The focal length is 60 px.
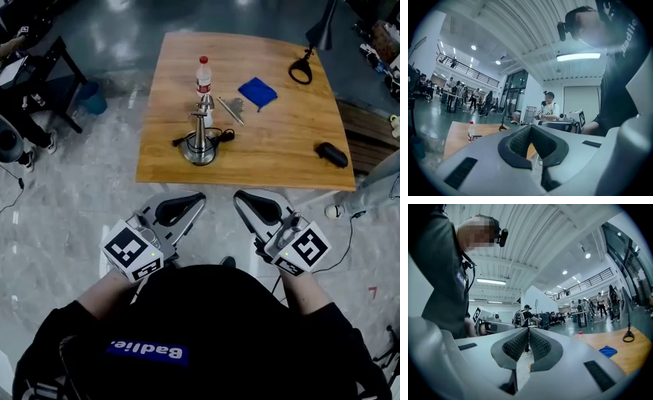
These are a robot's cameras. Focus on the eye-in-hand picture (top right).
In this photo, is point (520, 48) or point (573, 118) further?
point (520, 48)

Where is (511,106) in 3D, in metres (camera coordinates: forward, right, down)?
(4.569, -1.574, 0.781)

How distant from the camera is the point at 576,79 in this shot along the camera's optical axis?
2.39 meters

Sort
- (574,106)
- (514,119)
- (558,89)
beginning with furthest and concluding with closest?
(514,119), (558,89), (574,106)

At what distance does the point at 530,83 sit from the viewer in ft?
12.65

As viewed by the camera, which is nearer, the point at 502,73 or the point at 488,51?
the point at 488,51

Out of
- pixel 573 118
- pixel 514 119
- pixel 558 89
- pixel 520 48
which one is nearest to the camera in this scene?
pixel 573 118

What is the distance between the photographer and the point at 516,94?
4.73m

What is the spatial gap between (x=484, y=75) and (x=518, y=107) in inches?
190.64

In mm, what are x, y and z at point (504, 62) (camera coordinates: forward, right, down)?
(4772, -2543, -3394)

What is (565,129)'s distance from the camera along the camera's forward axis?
146mm

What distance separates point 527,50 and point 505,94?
4.76 meters

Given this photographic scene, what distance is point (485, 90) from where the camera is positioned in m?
5.30

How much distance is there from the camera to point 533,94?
3.53m

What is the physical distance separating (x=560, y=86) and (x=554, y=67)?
111.3 centimetres

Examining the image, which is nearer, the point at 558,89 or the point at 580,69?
the point at 580,69

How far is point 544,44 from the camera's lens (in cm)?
124.4

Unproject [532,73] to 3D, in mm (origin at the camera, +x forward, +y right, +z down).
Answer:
(2264, 59, -1009)

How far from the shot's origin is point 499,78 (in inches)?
241.72

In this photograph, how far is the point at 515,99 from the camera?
459.4cm

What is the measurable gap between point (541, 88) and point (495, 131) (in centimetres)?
303.2

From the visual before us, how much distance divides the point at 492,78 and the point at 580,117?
7.19 metres

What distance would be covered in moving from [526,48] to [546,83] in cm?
215.2
